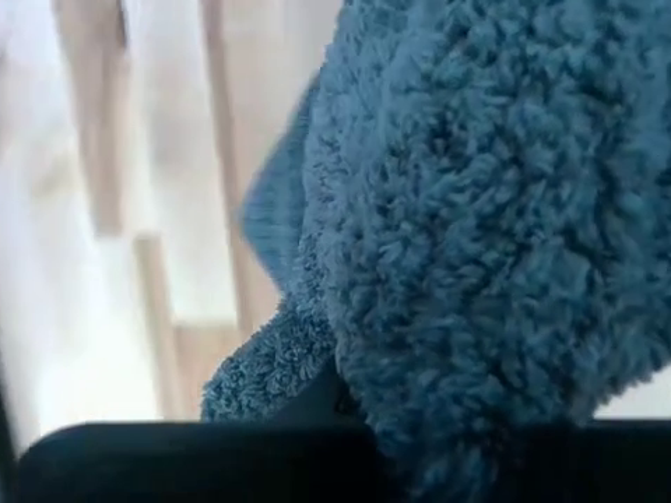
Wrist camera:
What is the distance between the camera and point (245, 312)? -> I'd estimate 25.5 cm.
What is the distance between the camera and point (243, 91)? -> I'd estimate 22.8 cm.
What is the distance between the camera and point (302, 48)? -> I'd estimate 21.5 cm.
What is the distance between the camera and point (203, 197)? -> I'd estimate 24.6 cm.
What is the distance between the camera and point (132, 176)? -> I'd estimate 25.7 cm.
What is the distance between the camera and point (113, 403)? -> I'd estimate 29.7 cm.
